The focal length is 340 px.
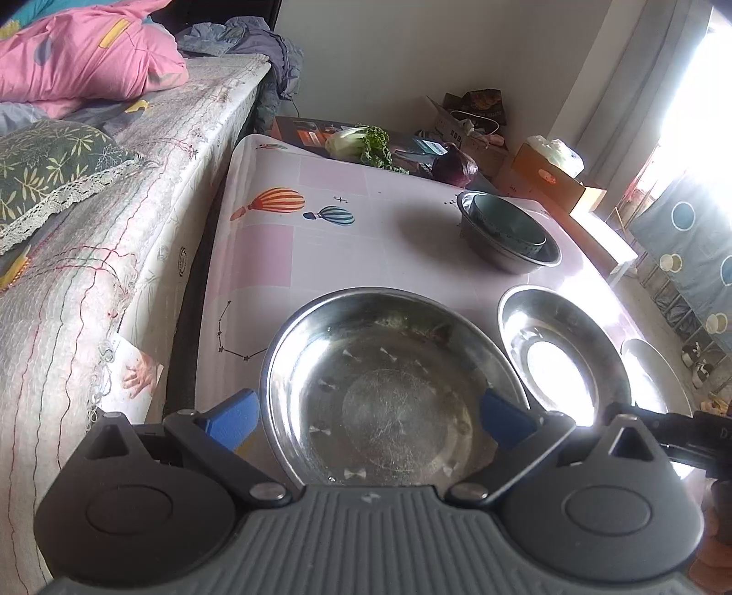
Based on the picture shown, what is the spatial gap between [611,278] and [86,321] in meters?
1.339

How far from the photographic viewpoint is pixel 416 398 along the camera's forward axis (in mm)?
260

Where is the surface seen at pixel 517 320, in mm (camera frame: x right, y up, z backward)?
(163, -8, -351)

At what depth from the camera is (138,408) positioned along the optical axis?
19.2 cm

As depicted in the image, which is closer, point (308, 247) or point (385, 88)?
point (308, 247)

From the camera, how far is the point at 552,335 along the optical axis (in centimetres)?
36.5

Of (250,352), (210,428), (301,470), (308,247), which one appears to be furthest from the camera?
(308,247)

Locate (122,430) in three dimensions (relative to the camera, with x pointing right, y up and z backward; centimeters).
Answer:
(-6.7, -3.2, -7.1)

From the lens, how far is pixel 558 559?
0.038 meters

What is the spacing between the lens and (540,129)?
137.6 centimetres

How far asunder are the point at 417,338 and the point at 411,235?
185 millimetres

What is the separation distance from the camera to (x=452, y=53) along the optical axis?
1452 mm

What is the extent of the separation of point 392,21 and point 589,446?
77.86 inches

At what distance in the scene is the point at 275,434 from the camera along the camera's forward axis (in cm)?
17.5

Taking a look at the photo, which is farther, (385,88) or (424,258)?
(385,88)

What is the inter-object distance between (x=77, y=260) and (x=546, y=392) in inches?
16.32

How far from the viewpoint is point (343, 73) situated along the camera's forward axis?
1.491 metres
